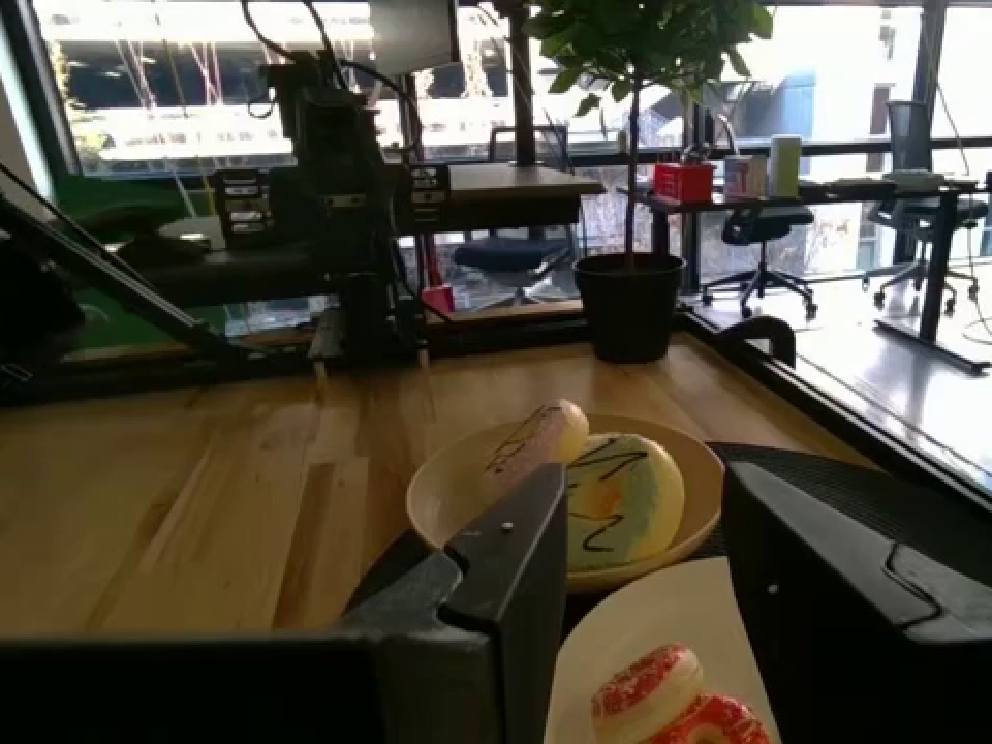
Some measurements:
[request] What's the offset between my fingertips and the white plate at [674, 608], per axis of my own frame?
[reply] Right by 0.028m / down by 0.165m / forward by 0.168m
[request] What two moves in the plane normal to the approach direction would put the TCP in line with the pink mini donut at [716, 714]?
[reply] Right by 0.035m / down by 0.151m
[request] How far back from the lens is the pink mini donut at [716, 714]?
[reply] About 0.249m
